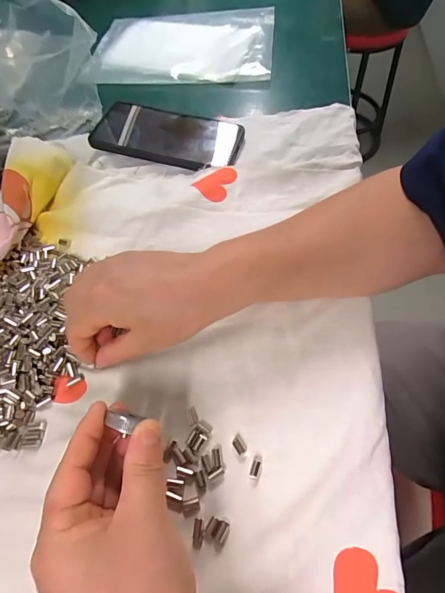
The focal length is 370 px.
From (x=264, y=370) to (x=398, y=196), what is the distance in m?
0.16

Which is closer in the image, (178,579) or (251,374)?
(178,579)

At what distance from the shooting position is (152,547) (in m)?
0.17

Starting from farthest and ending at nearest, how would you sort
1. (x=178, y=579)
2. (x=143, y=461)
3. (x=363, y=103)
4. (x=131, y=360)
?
(x=363, y=103), (x=131, y=360), (x=143, y=461), (x=178, y=579)

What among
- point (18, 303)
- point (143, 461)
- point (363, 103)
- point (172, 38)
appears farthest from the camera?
point (363, 103)

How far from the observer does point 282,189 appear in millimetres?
375

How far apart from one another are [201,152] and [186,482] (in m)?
0.32

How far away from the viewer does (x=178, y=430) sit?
0.26 meters

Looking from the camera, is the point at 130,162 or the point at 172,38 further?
the point at 172,38

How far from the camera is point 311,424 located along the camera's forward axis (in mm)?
250

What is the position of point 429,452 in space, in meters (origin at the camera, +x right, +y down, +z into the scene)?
(0.232, 0.175, 0.413)

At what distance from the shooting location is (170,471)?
0.794 feet

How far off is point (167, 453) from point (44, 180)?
0.29 m

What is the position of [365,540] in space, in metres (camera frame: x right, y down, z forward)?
(0.083, 0.142, 0.215)

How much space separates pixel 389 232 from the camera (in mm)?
264

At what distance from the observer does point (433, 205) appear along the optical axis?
0.846ft

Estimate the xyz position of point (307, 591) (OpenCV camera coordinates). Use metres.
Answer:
(0.047, 0.162, 0.204)

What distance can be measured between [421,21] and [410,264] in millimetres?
1234

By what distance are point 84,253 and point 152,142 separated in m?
0.15

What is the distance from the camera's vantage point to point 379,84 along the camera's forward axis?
1.38 m

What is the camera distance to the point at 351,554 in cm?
21.3

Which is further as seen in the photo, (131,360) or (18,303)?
(18,303)

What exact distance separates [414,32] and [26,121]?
1.22 meters
